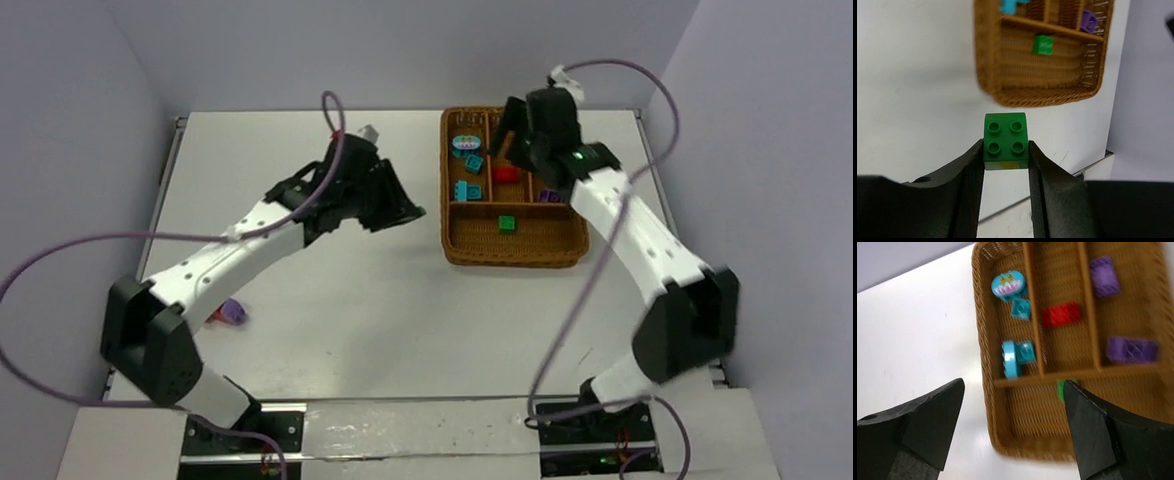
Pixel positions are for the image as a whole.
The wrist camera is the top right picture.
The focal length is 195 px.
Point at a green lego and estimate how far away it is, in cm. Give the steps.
Position in the image: (1043, 44)
Endpoints: (1042, 54), (1043, 34)
Size in pixels = sqrt((1043 - 1042)^2 + (54 - 34)^2) = 20 px
Actual size: about 3.5 cm
Depth = focal length * actual size / size in pixels = 195 * 3.5 / 20 = 34.1 cm
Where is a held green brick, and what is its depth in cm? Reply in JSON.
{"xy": [1005, 141], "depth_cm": 13.8}
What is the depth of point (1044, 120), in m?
0.447
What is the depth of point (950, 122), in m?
0.314
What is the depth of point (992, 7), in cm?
24.4
